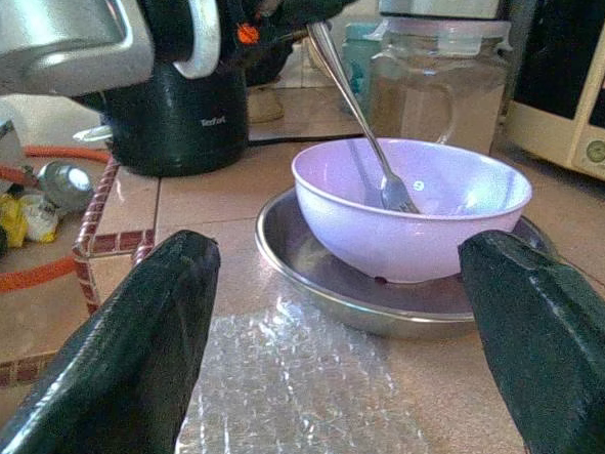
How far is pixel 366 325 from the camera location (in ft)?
0.677

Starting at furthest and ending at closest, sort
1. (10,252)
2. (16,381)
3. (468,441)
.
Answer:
(10,252), (16,381), (468,441)

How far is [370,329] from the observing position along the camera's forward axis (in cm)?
20.9

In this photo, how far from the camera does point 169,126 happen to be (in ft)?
1.268

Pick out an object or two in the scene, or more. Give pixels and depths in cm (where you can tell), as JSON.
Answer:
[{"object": "bowl", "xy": [412, 249], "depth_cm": 21.2}, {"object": "fork", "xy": [361, 120]}]

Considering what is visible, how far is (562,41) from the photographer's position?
0.378 metres

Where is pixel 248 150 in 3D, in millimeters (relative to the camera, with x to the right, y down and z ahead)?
(-65, -92, 491)

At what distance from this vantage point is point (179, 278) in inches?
2.99

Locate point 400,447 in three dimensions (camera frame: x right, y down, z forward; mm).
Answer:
(40, 90, 168)

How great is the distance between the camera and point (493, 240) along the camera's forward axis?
3.54 inches

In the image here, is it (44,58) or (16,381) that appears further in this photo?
(16,381)

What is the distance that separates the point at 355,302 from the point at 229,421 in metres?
0.076

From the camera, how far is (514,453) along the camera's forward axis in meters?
0.166

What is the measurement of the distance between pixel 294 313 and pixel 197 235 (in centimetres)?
15.0

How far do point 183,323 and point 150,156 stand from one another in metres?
0.356

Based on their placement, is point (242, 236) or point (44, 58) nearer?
point (44, 58)

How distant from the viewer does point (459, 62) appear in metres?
0.368

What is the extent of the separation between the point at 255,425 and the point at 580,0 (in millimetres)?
430
